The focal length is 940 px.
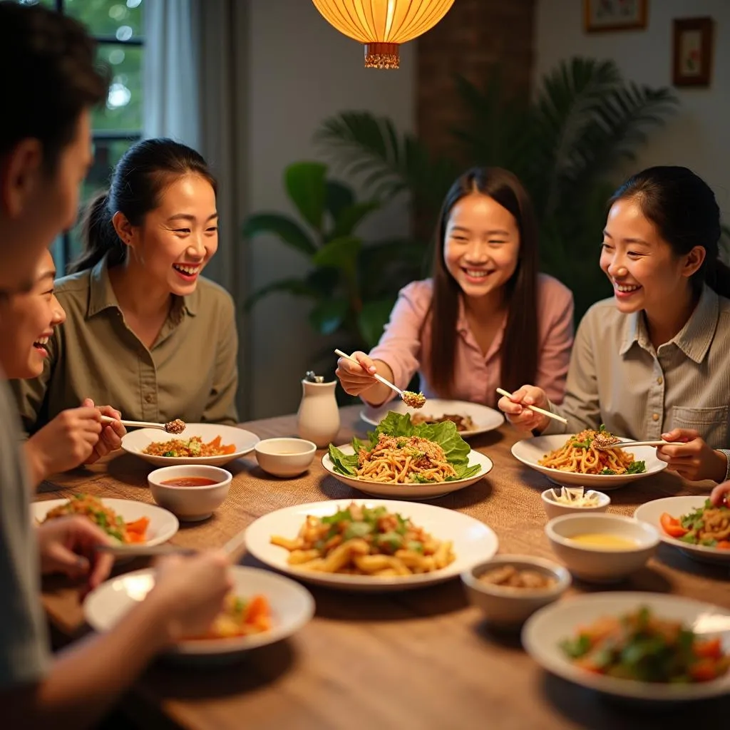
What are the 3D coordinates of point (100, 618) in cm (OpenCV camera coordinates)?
(-39, 37, 136)

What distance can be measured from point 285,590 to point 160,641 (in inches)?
10.3

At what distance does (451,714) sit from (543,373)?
1854 mm

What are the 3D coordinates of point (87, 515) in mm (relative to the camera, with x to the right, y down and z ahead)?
(-505, 273, 1699)

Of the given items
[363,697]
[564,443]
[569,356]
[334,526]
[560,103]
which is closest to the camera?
[363,697]

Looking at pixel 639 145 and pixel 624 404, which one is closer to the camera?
pixel 624 404

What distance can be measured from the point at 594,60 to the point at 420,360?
2375mm

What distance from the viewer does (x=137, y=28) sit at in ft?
15.1

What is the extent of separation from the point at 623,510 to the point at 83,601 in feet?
3.73

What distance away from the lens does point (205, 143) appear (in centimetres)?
461

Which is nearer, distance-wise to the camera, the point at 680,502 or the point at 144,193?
the point at 680,502

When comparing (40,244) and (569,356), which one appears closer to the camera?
(40,244)

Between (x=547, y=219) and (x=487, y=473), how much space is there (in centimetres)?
260

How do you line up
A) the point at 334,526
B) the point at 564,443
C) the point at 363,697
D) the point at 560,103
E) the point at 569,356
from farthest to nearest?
the point at 560,103, the point at 569,356, the point at 564,443, the point at 334,526, the point at 363,697

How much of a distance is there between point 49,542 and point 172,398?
1.19 m

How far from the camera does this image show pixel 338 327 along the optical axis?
466cm

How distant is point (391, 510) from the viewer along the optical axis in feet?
6.21

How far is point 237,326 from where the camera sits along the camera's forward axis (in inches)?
197

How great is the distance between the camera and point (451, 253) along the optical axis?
2941 millimetres

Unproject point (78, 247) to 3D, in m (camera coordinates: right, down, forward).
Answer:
(-1.42, -0.58, 4.64)

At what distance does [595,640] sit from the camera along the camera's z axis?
131 centimetres

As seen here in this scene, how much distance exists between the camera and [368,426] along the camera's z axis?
272cm

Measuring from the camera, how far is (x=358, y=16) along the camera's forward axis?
2.24m
